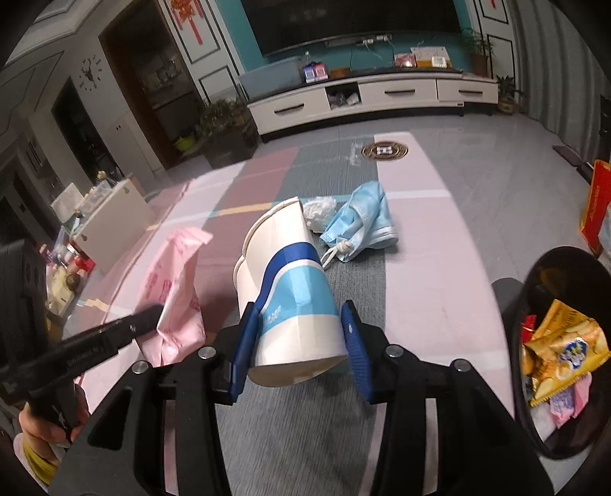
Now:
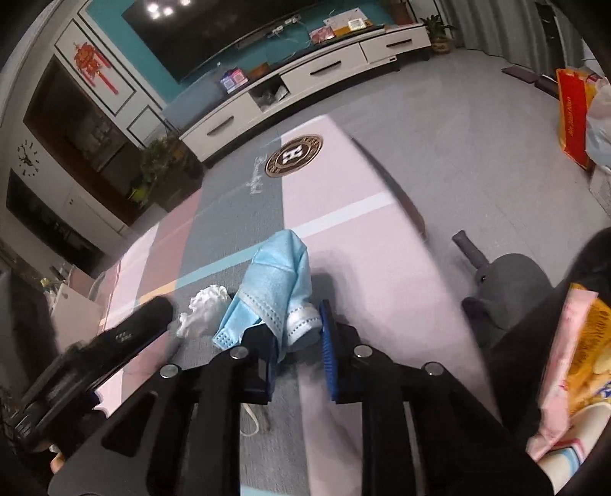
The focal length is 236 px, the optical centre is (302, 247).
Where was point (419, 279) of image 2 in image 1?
[460, 234]
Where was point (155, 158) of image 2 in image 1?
[217, 116]
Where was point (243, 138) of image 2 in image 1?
[304, 127]
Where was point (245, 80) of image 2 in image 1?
[325, 76]
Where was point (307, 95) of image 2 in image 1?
[376, 110]
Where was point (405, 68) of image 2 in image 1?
[468, 116]
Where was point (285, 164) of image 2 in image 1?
[379, 155]
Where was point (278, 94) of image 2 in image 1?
[350, 99]
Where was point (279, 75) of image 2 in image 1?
[357, 83]
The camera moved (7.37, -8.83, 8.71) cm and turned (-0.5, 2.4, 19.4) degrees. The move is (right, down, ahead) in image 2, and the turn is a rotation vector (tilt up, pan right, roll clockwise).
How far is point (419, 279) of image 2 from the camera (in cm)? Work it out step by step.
Same point in image 1: (460, 234)
Lens distortion: too large to triangulate
Estimated depth ≈ 12.9 cm
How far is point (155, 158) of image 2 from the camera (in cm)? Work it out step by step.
Same point in image 1: (217, 116)
Lens distortion: too large to triangulate
Estimated depth ≈ 152.6 cm
